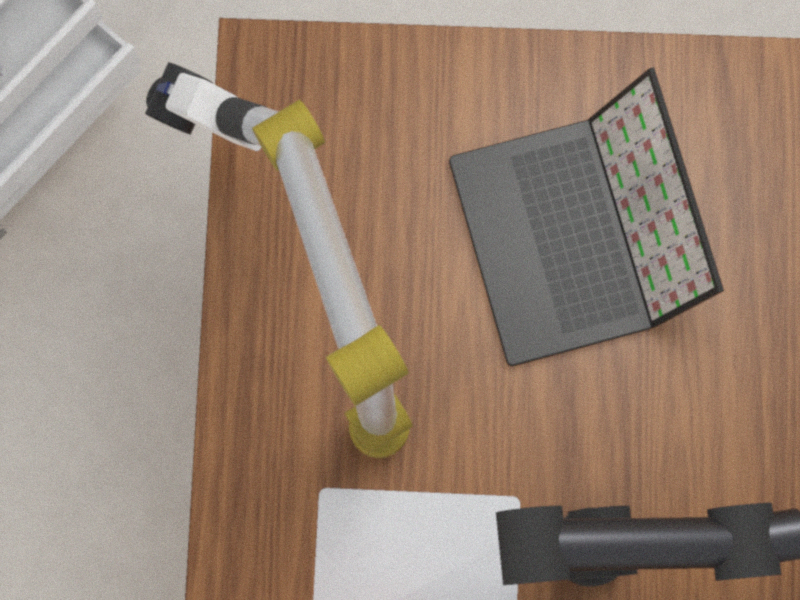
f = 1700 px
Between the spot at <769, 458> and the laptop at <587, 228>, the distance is 0.4 m.
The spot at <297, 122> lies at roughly 2.1 m from the camera.
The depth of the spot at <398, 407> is 2.2 m.
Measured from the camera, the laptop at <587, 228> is 2.4 m away.
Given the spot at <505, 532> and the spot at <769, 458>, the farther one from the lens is the spot at <769, 458>.
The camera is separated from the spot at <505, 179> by 2.4 m.
